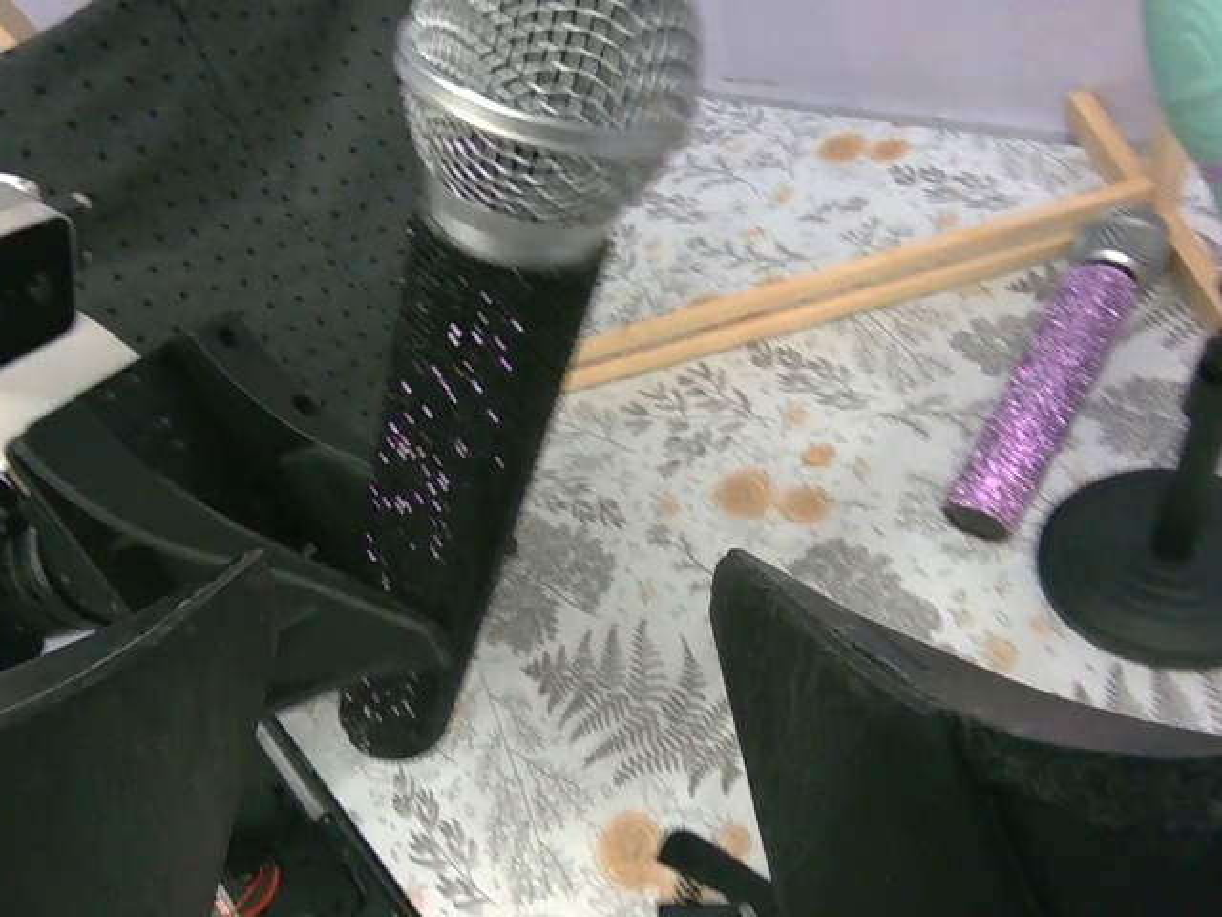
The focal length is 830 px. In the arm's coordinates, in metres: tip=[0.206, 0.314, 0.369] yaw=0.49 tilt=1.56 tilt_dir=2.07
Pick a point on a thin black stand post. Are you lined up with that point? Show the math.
Thin black stand post: pixel (1165, 545)
Spot straight below the gripper: below the image
Offset right in the image ≈ 0.206 m
Offset up in the image ≈ 0.146 m
Image right, in the arm's axes = (cos(yaw), sin(yaw)) = (cos(0.49), sin(0.49)) = (0.882, 0.471)
Image up, in the arm's axes = (-sin(yaw), cos(yaw)) = (-0.471, 0.882)
Move = offset right × image right + offset up × image up = 0.206 × (0.882, 0.471) + 0.146 × (-0.471, 0.882) = (0.113, 0.226) m
New position = tip + move = (0.206, 0.314) + (0.113, 0.226) = (0.319, 0.540) m
Length of the move = √(0.113² + 0.226²) = 0.253 m
Lined up (within 0.02 m)? 0.253 ≥ 0.02, so no
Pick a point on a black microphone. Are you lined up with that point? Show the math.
Black microphone: pixel (547, 85)
Spot straight below the gripper: below the image
Offset right in the image ≈ 0.037 m
Offset up in the image ≈ 0.045 m
Image right, in the arm's axes = (cos(yaw), sin(yaw)) = (cos(0.49), sin(0.49)) = (0.882, 0.471)
Image up, in the arm's axes = (-sin(yaw), cos(yaw)) = (-0.471, 0.882)
Move = offset right × image right + offset up × image up = 0.037 × (0.882, 0.471) + 0.045 × (-0.471, 0.882) = (0.011, 0.057) m
New position = tip + move = (0.206, 0.314) + (0.011, 0.057) = (0.217, 0.371) m
Length of the move = √(0.011² + 0.057²) = 0.058 m
Lined up (within 0.02 m)? 0.058 ≥ 0.02, so no
